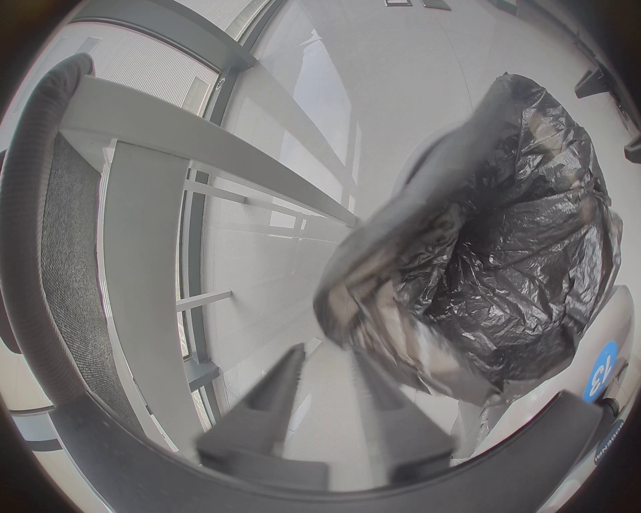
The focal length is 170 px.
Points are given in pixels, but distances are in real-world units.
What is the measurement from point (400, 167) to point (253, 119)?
0.541m

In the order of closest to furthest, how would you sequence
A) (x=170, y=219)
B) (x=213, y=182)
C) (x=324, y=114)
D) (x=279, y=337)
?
(x=170, y=219) → (x=324, y=114) → (x=279, y=337) → (x=213, y=182)

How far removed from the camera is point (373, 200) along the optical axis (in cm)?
36.8

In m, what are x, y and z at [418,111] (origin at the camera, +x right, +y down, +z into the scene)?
(0.236, -0.352, 0.301)

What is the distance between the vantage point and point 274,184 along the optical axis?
0.431 feet

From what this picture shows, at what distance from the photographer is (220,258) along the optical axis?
58.1 cm

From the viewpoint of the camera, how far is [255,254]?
0.509 metres

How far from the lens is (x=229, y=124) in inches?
21.63

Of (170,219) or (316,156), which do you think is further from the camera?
(316,156)

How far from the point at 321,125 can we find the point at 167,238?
1.609 ft

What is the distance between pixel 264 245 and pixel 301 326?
0.836 ft

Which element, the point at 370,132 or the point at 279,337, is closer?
the point at 370,132

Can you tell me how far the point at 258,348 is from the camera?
535mm

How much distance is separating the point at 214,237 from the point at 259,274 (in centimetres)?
26.5

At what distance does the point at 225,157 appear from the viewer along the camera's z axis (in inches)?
3.39

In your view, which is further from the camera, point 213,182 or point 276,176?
point 213,182

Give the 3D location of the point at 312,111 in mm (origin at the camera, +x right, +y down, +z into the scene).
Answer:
(-22, -423, 408)

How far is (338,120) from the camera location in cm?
38.3

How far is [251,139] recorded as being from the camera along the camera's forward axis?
1.642 feet

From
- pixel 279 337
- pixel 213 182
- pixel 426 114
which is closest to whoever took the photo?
pixel 426 114

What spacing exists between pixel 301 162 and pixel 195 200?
1.508 feet

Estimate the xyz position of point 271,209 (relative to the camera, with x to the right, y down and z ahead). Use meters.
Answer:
(-0.140, -0.138, 0.477)

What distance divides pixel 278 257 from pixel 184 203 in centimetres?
51.3
